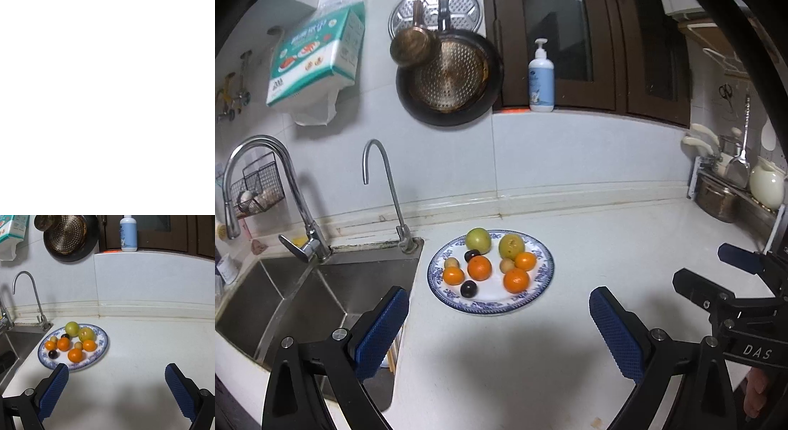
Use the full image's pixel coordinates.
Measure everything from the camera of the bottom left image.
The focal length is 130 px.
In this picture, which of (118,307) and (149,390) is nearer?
(149,390)

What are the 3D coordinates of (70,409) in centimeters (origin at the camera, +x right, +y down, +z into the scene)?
(-7.6, 17.0, 21.4)

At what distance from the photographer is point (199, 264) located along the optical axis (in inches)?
14.57

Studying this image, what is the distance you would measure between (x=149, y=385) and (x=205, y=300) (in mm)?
426

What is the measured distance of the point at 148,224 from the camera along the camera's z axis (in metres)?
0.40

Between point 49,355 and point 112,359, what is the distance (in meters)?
0.17

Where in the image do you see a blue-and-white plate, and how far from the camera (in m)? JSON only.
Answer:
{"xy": [104, 348], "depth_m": 0.349}

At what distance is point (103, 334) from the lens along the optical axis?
40.8cm

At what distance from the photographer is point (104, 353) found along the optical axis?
35.5cm

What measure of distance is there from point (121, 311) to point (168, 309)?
0.19m

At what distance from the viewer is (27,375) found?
0.29 metres

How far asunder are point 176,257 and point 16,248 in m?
0.69

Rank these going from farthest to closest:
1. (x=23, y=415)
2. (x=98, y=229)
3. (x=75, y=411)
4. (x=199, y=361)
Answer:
(x=98, y=229), (x=199, y=361), (x=75, y=411), (x=23, y=415)

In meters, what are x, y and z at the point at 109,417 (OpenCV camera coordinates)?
(0.000, 0.172, 0.200)

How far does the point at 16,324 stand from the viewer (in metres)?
0.59

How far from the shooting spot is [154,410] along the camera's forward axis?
19.9 centimetres

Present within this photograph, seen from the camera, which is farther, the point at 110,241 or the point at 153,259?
the point at 110,241

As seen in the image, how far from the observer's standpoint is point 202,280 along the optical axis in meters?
0.40
